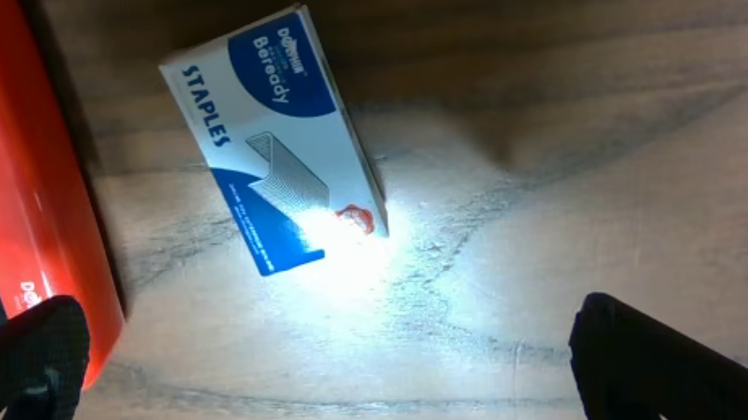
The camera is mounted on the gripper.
1. Could you tell me how long the box at x=252, y=85 is in the real world? Reply in plain English.
Estimated 4.9 cm.
2. Tell me how wide the box at x=252, y=85 is. Reply in plain English.
It's about 2.9 cm across.
3. The box at x=252, y=85 — depth? Reply in plain English.
10.2 cm, roughly.
